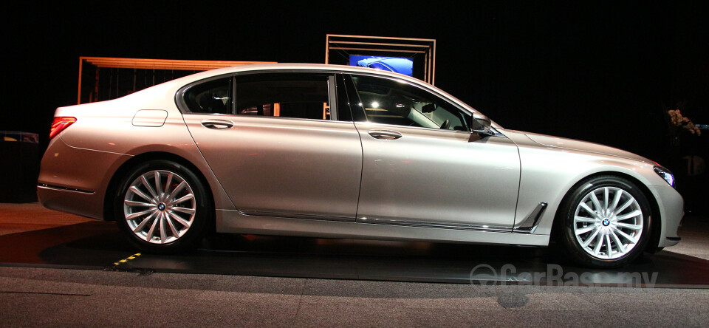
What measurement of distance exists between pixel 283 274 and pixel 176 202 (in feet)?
2.93

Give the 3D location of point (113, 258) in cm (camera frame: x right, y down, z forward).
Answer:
(-149, 58, 302)

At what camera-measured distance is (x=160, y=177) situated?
10.3 feet

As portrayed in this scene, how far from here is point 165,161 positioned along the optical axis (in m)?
3.12

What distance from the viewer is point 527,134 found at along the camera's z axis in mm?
3277

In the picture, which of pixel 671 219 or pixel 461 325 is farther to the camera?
pixel 671 219

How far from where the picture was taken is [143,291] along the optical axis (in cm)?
241

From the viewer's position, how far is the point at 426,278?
9.04 ft

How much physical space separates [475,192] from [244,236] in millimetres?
1932

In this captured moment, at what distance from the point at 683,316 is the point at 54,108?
8.84 metres

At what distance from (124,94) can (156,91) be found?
5976 millimetres

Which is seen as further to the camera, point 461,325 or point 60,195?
point 60,195

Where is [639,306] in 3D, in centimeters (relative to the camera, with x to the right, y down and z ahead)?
(140, 70, 239)

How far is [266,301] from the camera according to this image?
2.31 m

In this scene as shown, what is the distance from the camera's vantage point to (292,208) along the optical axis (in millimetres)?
3020

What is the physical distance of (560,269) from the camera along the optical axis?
3.12 m

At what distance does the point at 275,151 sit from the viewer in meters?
3.03

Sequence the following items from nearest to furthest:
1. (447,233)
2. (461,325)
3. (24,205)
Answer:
(461,325)
(447,233)
(24,205)

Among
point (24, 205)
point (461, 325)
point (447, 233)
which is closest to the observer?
point (461, 325)

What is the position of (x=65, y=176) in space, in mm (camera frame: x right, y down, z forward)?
(-1892, 85, 3186)

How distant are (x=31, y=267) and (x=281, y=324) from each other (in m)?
1.72

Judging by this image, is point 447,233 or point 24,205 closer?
point 447,233

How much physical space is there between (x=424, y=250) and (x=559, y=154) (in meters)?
1.17
